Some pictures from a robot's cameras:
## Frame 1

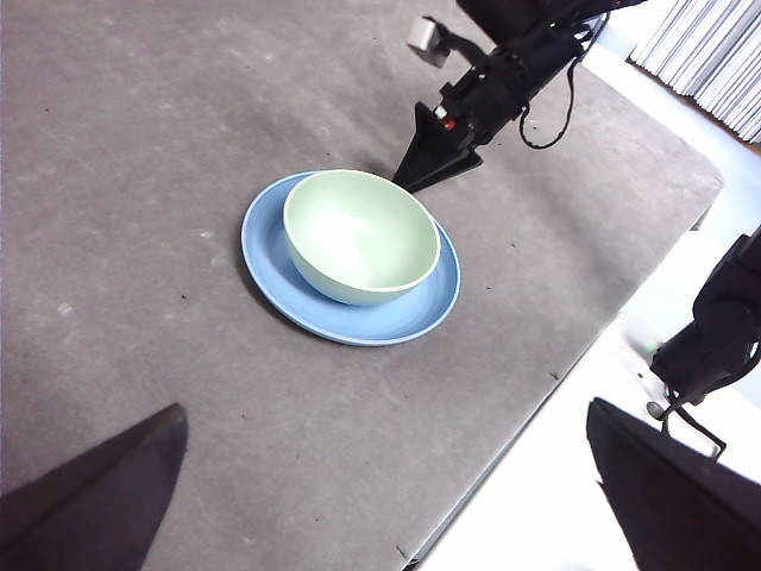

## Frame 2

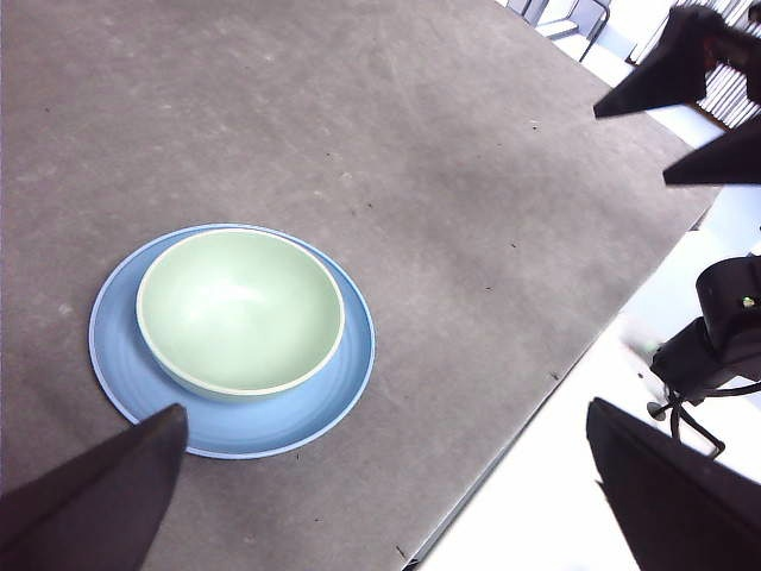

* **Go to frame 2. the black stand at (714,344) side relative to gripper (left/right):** right
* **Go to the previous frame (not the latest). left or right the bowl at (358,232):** left
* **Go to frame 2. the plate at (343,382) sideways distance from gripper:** left by 4 centimetres
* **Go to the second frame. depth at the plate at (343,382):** 41 centimetres
